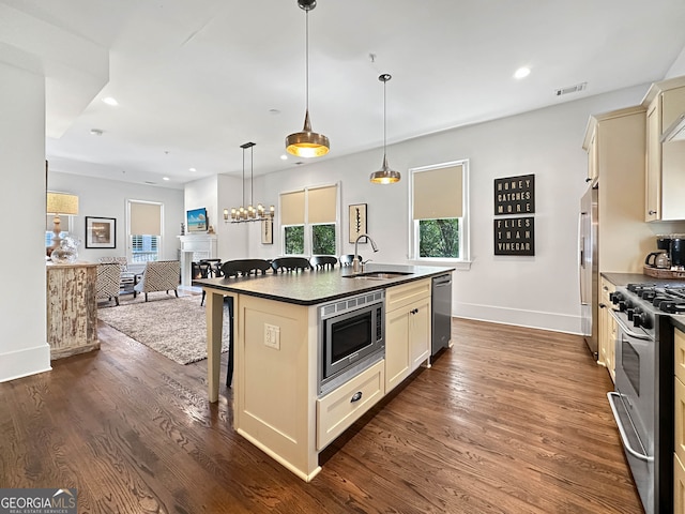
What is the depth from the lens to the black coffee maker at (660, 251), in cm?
266.8
